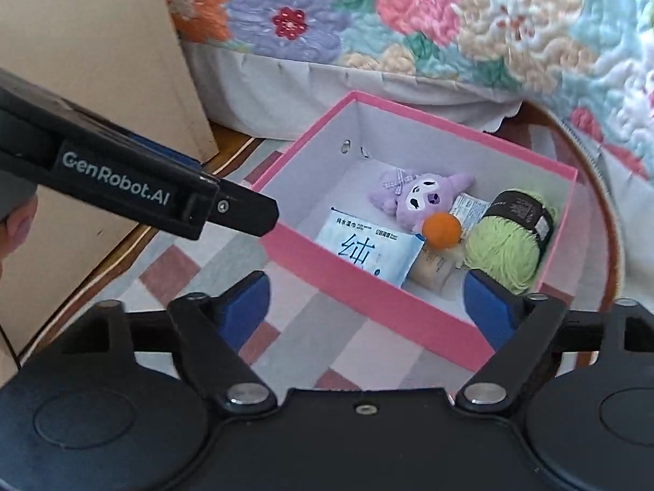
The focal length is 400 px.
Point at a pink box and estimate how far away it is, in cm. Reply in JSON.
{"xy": [330, 169], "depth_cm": 50.2}
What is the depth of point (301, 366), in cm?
36.8
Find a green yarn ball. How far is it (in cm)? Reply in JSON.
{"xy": [500, 247], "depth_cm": 36.7}
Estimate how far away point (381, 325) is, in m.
0.395
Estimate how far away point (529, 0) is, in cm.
29.5
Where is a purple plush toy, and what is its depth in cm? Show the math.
Pixel: (411, 196)
Opposite edges: (394, 168), (449, 211)
Size in pixels = √((449 − 394)² + (211 − 168)²) = 70 px
Actual size ≈ 8.5 cm
Distance = focal length × actual size / size in pixels = 400 × 8.5 / 70 = 48.6 cm
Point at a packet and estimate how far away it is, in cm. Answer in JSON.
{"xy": [384, 252], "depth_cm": 39.0}
